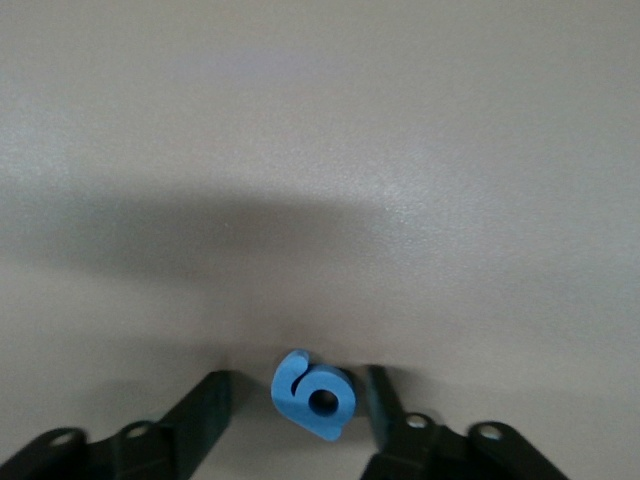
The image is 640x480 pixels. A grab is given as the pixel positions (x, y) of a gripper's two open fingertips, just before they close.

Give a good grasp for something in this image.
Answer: [[283, 440], [342, 337]]

